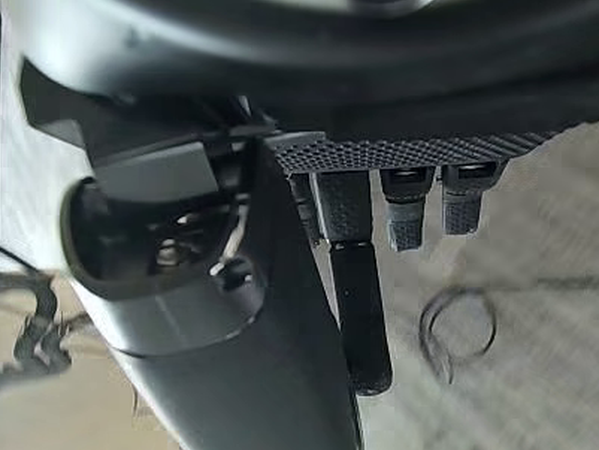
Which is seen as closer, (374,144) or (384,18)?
(384,18)

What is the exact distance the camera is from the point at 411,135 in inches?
2.71

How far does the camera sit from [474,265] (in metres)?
0.61

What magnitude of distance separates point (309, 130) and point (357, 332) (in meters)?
0.08

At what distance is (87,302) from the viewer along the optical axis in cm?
6.3

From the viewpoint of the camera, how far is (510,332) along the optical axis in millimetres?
569

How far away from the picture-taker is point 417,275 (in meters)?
0.69

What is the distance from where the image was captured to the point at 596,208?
0.50m

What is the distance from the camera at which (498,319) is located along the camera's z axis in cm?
58.3

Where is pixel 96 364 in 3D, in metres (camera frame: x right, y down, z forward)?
(-0.650, 0.452, 1.476)

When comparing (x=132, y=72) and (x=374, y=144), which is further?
(x=374, y=144)

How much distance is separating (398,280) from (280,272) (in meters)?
0.68

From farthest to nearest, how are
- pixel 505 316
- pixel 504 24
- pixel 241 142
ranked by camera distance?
1. pixel 505 316
2. pixel 241 142
3. pixel 504 24

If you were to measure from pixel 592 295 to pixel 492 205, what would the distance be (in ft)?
0.56

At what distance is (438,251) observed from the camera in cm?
66.1

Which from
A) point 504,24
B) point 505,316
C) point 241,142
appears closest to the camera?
point 504,24

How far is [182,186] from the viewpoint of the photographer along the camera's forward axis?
0.07 m

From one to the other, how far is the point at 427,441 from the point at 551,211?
0.40 m

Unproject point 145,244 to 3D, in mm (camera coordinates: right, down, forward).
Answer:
(-21, 3, 66)

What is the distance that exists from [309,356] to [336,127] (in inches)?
1.37

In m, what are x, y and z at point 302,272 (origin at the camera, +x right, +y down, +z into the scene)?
(0.000, 0.008, 0.071)
